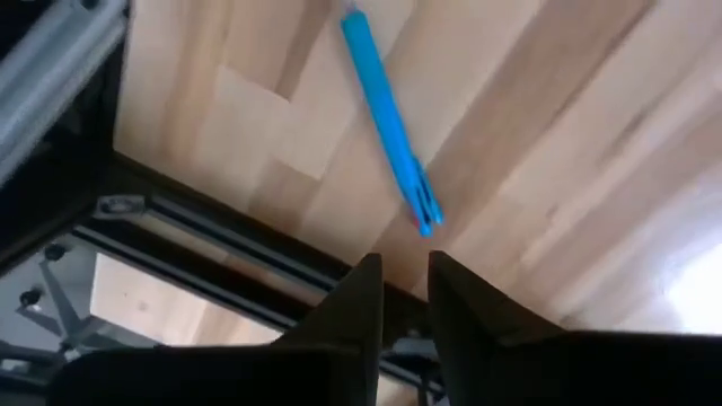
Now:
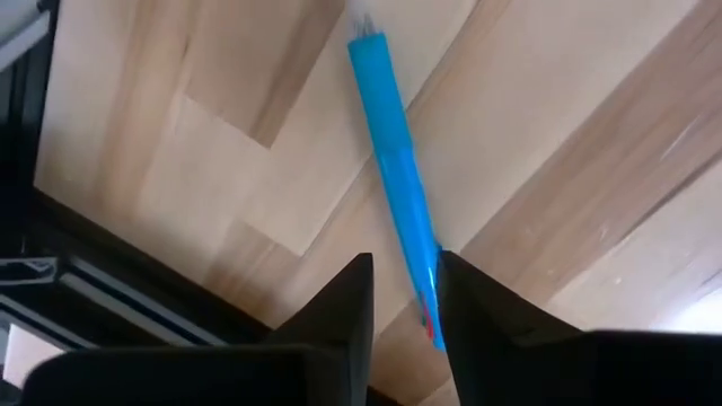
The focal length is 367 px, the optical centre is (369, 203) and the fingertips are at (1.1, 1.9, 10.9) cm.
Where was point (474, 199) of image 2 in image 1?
[437, 123]
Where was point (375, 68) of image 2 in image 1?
[360, 36]
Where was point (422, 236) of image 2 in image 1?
[404, 156]
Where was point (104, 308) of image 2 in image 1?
[177, 234]
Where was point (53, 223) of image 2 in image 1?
[133, 172]
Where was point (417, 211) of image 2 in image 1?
[400, 138]
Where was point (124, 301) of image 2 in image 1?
[194, 227]
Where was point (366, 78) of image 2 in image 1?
[354, 43]
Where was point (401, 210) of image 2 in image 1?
[387, 135]
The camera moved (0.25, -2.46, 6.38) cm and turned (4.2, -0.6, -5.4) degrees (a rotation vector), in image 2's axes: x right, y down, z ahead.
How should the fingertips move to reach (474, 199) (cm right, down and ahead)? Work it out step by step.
Match in image 1: (437, 123)
Lens distortion: small
With the camera's turn undone = (437, 123) rotated by (-4.2, 0.6, 5.4) degrees = (446, 157)
Parallax in y = 157 - 199 = -42 px
Pixels from centre = 157 - 203 = -46 px
Depth = (focal length · move down - pixels from centre · move ahead) / parallax = (367 · (-2.46) - (-46) · 6.38) / (-42) = (-902.82 - (-293.48)) / (-42) = -609.34 / (-42) = 14.5 cm
Right of the camera = (x - centre x) · depth / focal length = (474 - 369) · 14.5 / 367 = 4.1 cm
Down from the camera = (y - centre y) · depth / focal length = (199 - 203) · 14.5 / 367 = -0.2 cm
From the fingertips = (right, down, depth) - fingertips = (4.1, -0.2, 14.5) - (1.1, 1.9, 10.9) = (3.0, -2.1, 3.6) cm
Between the fingers? no
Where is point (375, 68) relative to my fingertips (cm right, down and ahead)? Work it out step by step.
Match in image 1: (360, 36)
Lens distortion: small
With the camera's turn undone = (360, 36) rotated by (-4.2, 0.6, 5.4) degrees = (378, 68)
Parallax in x = 378 - 375 = 3 px, too small to triangulate
Depth ≈ 11.8 cm
Right of the camera = (x - centre x) · depth / focal length = (375 - 369) · 11.8 / 367 = 0.2 cm
Down from the camera = (y - centre y) · depth / focal length = (68 - 203) · 11.8 / 367 = -4.3 cm
From the fingertips = (right, down, depth) - fingertips = (0.2, -4.3, 11.8) - (1.1, 1.9, 10.9) = (-0.9, -6.2, 0.9) cm
Between the fingers? no
